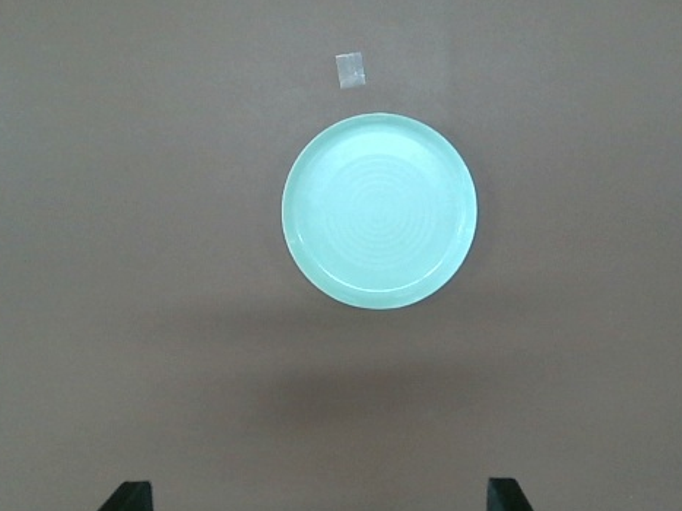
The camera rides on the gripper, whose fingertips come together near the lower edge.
Q1. left/right distance from the fingertips to the small white scrap seen at (349, 66)
A1. right by 0.3cm

Q2. Still short of the small white scrap seen at (349, 66) after the jaws advance 20cm straight ahead?
A) No B) Yes
A2. B)

Q3. up/down in my cam frame to face the small white scrap seen at (349, 66)
A) up B) down
A3. A)

